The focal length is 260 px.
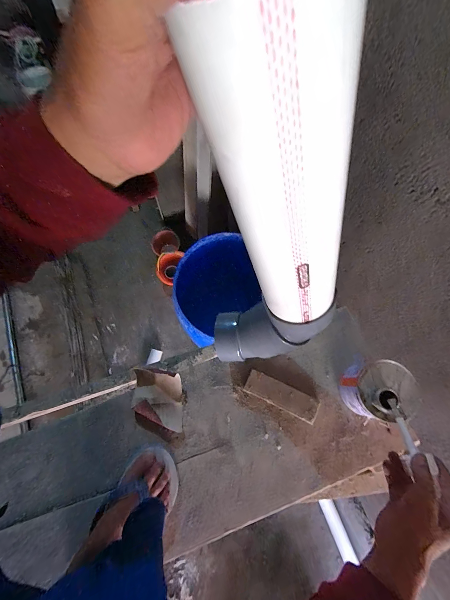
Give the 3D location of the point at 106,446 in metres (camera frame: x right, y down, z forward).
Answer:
(-0.230, 0.285, 0.509)

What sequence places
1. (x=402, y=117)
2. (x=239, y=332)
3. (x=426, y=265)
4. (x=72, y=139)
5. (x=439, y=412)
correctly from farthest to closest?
1. (x=439, y=412)
2. (x=426, y=265)
3. (x=402, y=117)
4. (x=239, y=332)
5. (x=72, y=139)

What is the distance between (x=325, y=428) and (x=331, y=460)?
57 millimetres

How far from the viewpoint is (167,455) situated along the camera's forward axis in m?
0.494

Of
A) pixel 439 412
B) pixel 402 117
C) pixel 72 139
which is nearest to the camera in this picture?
pixel 72 139

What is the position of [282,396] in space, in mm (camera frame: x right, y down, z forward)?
(116, 193, 525)

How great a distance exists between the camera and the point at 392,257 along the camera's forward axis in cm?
78.5

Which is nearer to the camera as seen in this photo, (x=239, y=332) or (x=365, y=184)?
(x=239, y=332)

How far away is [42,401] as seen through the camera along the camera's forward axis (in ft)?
2.396

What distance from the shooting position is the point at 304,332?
40.4 centimetres

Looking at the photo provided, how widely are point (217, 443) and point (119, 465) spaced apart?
188 millimetres

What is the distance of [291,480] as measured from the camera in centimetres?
48.5

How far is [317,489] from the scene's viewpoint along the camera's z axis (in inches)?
18.82

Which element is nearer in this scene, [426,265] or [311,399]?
[311,399]

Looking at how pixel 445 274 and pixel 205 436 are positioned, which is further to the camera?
pixel 445 274

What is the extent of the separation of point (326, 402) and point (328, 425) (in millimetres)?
42

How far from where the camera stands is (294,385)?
0.531 m

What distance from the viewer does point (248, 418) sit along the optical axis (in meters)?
0.518

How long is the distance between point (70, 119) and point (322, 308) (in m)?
0.284

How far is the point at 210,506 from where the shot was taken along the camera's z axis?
477mm

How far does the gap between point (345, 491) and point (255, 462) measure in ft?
0.751

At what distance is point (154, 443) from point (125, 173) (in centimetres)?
49.6

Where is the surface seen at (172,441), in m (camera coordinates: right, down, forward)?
(-0.101, 0.272, 0.504)
